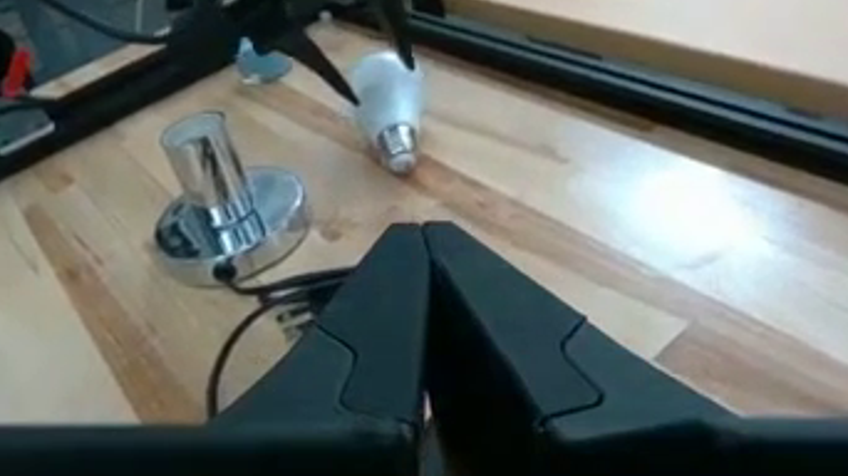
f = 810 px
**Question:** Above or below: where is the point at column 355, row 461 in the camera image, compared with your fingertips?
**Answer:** below

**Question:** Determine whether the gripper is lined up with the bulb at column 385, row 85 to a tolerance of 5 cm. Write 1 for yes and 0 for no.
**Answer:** 0

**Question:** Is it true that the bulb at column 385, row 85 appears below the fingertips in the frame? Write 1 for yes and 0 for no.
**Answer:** 0

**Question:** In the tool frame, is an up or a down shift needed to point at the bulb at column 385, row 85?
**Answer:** down

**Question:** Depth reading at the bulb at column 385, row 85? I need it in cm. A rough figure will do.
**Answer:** 54 cm

